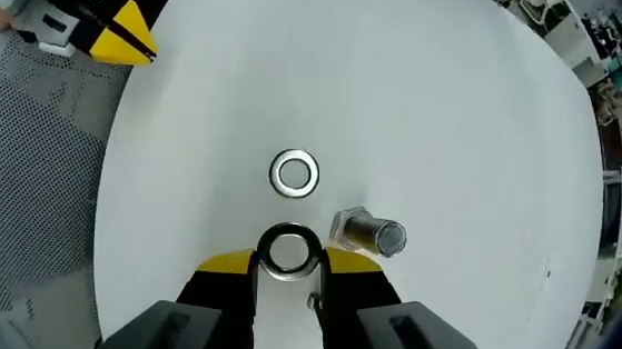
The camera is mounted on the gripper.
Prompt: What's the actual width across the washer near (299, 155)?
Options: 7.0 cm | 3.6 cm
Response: 3.6 cm

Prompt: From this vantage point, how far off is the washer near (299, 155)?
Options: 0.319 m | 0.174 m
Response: 0.174 m

